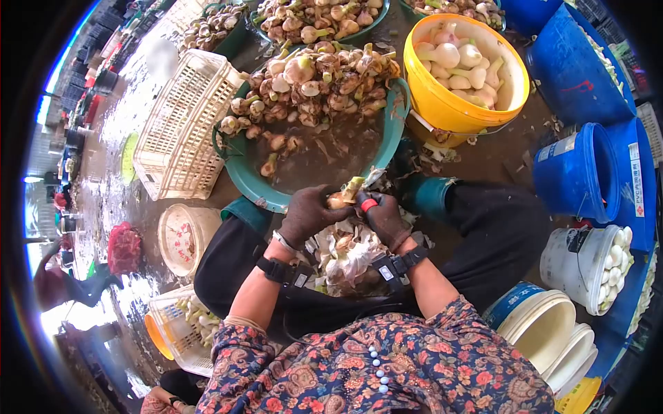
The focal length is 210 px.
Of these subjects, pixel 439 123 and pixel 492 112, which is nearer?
pixel 492 112

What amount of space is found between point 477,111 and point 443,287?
13.53 inches

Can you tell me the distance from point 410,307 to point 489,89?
0.55 metres

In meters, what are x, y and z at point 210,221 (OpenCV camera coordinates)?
(-0.493, 0.041, 0.638)

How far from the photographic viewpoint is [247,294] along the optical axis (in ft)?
0.96

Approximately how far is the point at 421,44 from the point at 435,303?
1.844 feet

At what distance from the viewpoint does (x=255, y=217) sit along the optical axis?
20.92 inches

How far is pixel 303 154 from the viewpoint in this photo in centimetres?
61.7

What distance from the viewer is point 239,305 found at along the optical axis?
0.939 feet

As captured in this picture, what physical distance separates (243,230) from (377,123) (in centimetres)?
48.0

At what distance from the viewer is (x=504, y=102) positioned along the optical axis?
40.2 centimetres

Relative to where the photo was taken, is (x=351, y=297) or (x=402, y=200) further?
(x=402, y=200)

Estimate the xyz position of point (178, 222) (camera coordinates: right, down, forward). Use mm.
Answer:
(-686, 54, 650)

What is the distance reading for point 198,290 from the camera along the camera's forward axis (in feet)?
1.13

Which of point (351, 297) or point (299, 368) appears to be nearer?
point (299, 368)

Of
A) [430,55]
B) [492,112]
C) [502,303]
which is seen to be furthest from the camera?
[502,303]

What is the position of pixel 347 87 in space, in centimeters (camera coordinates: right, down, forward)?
(-0.6, -31.0, 48.0)

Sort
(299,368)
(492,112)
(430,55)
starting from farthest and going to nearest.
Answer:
(430,55)
(492,112)
(299,368)

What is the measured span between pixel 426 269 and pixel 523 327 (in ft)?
1.07

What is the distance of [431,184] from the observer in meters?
0.48

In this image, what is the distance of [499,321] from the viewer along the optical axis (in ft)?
1.34

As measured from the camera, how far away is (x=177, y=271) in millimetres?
581

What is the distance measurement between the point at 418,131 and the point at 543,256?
74.4 centimetres
